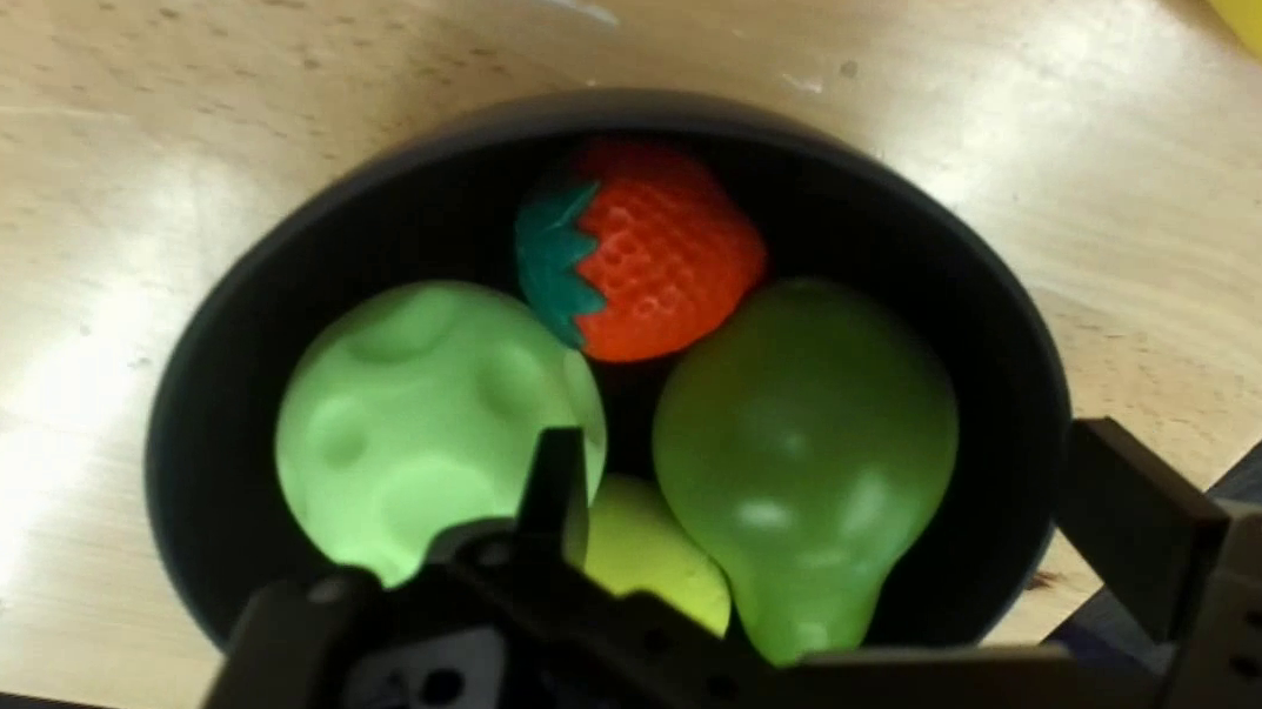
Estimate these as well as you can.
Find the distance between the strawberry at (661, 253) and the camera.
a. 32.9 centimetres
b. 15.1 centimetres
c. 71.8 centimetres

b

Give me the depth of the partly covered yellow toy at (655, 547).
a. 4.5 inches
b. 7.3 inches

b

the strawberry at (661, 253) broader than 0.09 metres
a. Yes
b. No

b

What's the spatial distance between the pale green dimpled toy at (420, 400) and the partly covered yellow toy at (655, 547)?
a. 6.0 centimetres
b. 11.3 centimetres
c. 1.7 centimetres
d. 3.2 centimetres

a

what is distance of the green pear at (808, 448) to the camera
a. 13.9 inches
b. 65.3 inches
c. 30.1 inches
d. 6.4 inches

d

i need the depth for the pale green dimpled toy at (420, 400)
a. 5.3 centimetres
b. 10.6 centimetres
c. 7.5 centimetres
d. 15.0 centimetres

d

